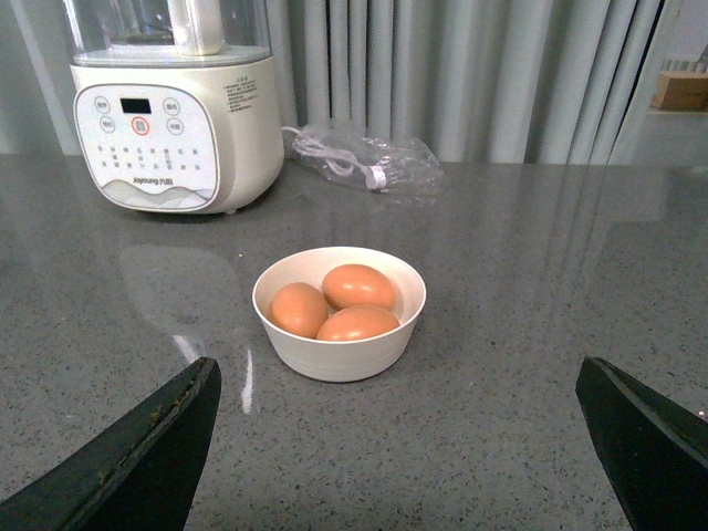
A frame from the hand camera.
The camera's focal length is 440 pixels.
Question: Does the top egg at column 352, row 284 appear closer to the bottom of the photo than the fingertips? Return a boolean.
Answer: False.

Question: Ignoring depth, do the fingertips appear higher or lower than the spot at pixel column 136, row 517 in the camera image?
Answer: In the camera image, the fingertips appear higher than the spot at pixel column 136, row 517.

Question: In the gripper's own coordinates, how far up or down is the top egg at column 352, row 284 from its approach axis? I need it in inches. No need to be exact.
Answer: The up/down move of the end effector in its own frame that lines it up with the top egg at column 352, row 284 is 4 inches down.

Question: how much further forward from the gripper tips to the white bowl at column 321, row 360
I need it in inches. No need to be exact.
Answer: About 5 inches, forward only.

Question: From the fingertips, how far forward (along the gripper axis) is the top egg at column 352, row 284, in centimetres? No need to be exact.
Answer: 20 centimetres from the fingertips.

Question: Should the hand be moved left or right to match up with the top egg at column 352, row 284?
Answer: Looks like left.

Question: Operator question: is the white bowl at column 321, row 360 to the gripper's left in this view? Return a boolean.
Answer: true

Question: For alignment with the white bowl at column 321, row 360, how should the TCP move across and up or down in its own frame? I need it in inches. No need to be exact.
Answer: You'd move 1 inch to the left and 4 inches down.

